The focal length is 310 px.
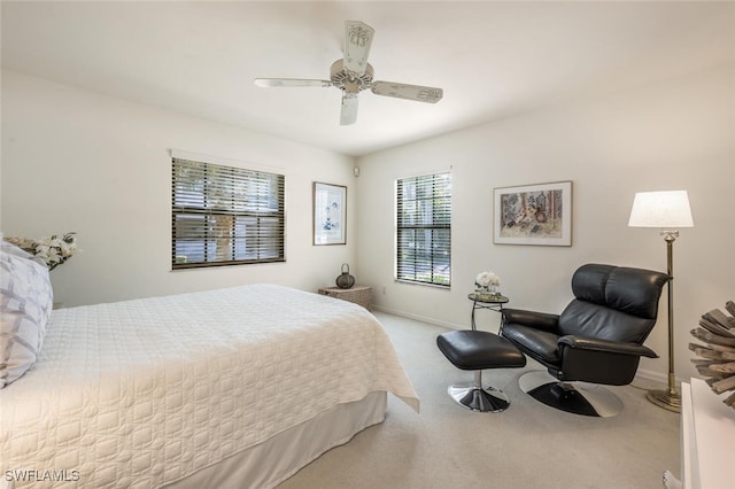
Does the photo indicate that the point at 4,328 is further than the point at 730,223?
No

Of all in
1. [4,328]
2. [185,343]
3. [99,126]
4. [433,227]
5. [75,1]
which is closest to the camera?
[4,328]

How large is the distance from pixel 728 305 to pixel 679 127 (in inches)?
103

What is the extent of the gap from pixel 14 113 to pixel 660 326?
582 cm

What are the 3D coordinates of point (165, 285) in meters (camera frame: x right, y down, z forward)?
(-2.23, 0.45, 3.40)

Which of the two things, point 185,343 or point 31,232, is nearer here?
point 185,343

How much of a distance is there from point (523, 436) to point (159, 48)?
3644mm

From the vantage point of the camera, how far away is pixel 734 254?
2381mm

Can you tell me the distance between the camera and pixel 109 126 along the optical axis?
3.01m

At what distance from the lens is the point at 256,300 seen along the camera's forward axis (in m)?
2.43

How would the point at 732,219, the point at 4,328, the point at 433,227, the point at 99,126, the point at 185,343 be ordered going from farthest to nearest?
the point at 433,227, the point at 99,126, the point at 732,219, the point at 185,343, the point at 4,328

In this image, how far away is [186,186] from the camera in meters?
3.54

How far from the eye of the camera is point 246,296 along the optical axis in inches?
101

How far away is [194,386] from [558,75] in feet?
10.9

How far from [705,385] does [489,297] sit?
222cm

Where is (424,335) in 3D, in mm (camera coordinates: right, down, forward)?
(715, 1148, 3865)

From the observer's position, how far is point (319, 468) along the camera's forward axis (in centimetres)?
167

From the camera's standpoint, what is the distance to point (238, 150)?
3.92 m

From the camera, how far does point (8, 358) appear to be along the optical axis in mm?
1072

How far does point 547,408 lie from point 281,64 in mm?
3295

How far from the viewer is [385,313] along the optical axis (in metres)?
4.94

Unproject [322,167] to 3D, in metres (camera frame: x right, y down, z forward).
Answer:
(-0.72, -1.23, 4.89)
